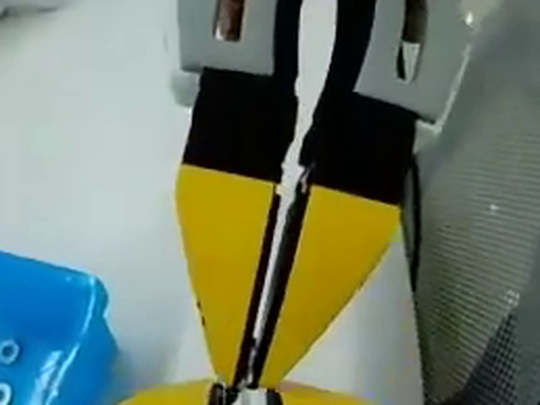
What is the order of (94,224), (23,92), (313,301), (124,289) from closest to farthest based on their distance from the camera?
1. (313,301)
2. (124,289)
3. (94,224)
4. (23,92)

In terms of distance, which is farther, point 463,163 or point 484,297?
point 463,163

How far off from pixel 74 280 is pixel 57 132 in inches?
7.85

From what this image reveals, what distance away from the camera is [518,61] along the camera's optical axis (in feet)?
0.809

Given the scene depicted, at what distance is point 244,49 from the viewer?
93 mm

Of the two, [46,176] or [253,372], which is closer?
[253,372]

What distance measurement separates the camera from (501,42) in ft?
0.852

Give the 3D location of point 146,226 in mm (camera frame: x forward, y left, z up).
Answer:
(271, 78, -16)

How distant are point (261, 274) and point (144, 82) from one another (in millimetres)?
344

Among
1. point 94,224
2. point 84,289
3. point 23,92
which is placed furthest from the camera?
point 23,92

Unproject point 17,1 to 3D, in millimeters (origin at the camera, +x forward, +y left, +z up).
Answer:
(495, 354, 277)

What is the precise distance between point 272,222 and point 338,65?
42 millimetres

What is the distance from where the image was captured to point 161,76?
1.300 ft

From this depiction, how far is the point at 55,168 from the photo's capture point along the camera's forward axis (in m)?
0.303

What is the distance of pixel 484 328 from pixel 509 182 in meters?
0.091

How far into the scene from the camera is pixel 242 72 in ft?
0.306

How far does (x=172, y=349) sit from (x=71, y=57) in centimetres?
35.1

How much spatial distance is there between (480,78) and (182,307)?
0.247 metres

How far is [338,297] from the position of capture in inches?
3.59

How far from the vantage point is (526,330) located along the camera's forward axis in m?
0.213

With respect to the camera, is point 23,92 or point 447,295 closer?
point 447,295

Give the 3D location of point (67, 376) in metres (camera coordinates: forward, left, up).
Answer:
(0.156, 0.081, -0.073)

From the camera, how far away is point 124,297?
0.773 ft
